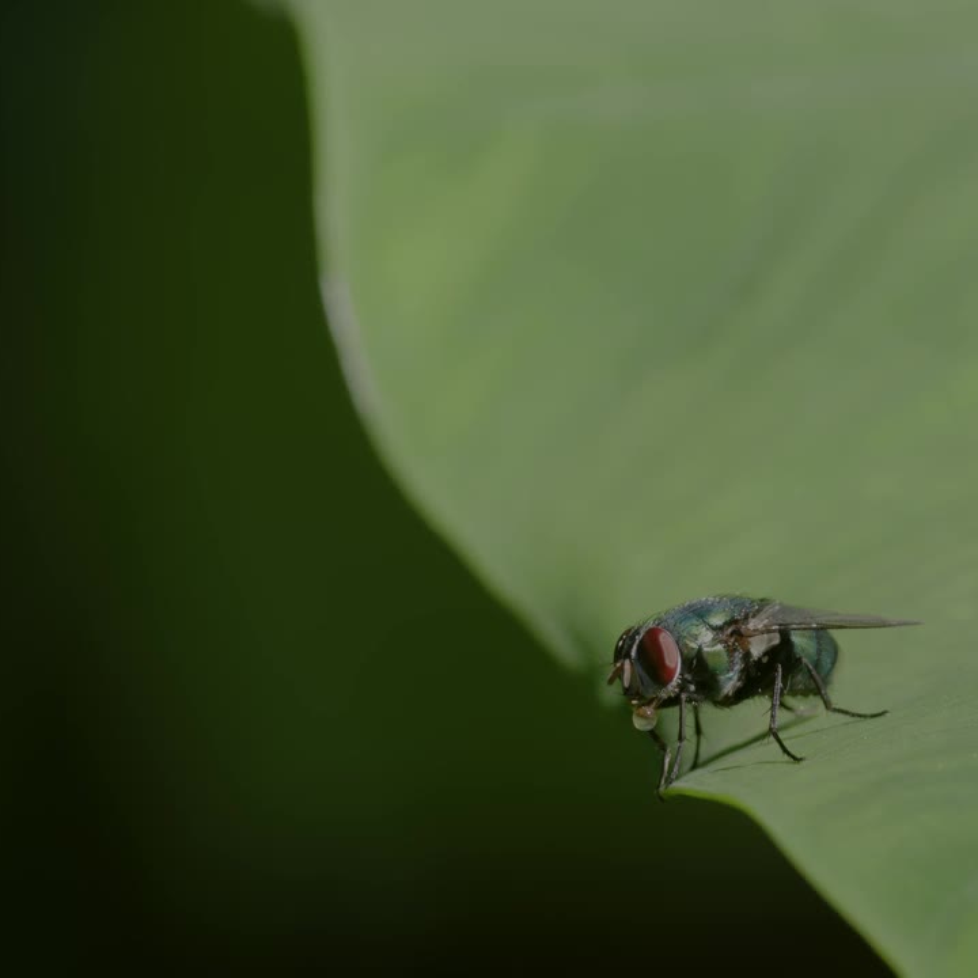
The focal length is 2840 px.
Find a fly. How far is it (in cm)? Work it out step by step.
Pixel: (730, 662)
Endpoints: (609, 682), (917, 624)
Size in the image = sqrt((917 - 609)^2 + (682 - 624)^2) = 313 px
Physical size: about 1.1 cm
Distance from the camera = focal length * physical size / size in the image = 2840 * 1.1 / 313 = 10.0 cm
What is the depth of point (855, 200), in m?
0.09
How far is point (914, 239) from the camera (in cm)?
8.9
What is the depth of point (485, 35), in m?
0.09
